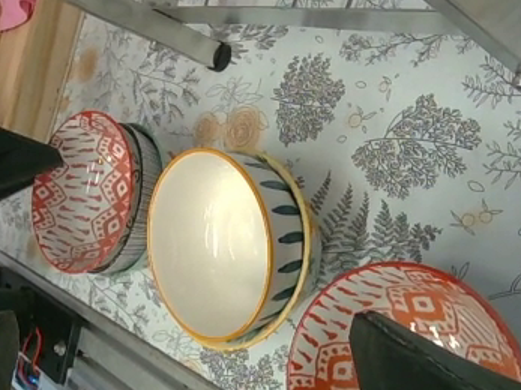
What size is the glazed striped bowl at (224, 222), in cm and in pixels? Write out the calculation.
Actual span ≈ 10.6 cm
Opposite edges: (226, 152), (226, 342)
Apparent span = 342 - 152 = 190 px
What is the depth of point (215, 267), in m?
0.382
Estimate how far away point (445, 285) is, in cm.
25.3
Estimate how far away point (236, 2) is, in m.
0.460
